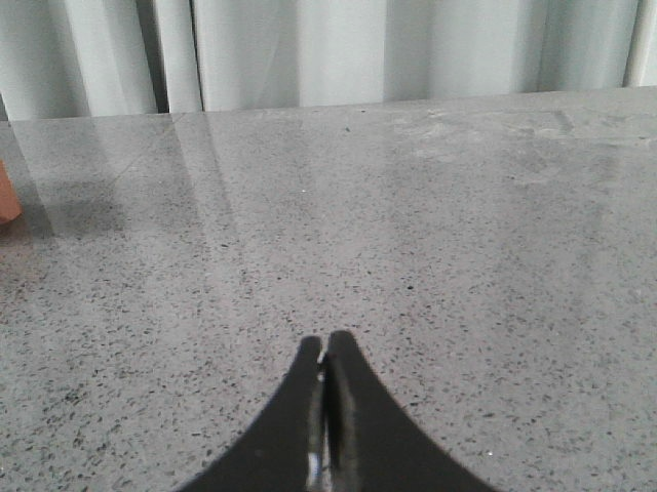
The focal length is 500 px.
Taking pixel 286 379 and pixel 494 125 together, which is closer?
pixel 286 379

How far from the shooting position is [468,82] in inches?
25.62

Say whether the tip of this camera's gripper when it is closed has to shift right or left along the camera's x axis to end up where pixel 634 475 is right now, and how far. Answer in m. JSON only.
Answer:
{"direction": "right", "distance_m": 0.104}

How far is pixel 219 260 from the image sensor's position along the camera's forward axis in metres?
0.327

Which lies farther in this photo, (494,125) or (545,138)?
(494,125)

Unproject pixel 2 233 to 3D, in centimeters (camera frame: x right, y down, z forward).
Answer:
(-25.4, -0.2, 39.0)

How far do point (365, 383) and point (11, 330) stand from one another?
26.0 cm

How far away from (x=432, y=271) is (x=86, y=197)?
0.318 meters

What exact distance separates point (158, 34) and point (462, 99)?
1.283ft

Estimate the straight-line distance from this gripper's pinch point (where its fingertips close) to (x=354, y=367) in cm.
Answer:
2.3

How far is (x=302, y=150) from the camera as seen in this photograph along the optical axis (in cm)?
51.9

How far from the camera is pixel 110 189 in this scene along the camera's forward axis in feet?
1.507

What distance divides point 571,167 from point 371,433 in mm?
411

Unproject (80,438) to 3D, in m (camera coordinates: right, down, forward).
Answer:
(-0.102, 0.082, 0.206)

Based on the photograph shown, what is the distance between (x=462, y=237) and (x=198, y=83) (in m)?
0.465

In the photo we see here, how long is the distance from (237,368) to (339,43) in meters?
0.501

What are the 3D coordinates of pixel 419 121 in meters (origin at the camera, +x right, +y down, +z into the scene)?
(0.100, -0.131, 0.577)

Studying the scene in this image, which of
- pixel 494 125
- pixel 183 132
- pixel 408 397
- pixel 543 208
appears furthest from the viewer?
pixel 183 132

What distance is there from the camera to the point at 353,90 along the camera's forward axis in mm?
662

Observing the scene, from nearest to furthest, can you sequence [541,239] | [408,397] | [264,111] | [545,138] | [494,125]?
1. [408,397]
2. [541,239]
3. [545,138]
4. [494,125]
5. [264,111]

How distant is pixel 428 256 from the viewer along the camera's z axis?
0.312 metres

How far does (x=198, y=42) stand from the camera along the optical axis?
0.632 meters

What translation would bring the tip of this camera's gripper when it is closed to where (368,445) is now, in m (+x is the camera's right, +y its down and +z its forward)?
(0.004, -0.002, -0.046)

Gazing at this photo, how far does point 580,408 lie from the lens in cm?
20.2

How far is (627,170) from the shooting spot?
0.411m

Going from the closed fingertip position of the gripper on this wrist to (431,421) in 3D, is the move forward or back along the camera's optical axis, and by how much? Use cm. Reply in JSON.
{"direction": "forward", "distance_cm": 8.3}

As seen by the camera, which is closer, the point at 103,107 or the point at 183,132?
the point at 183,132
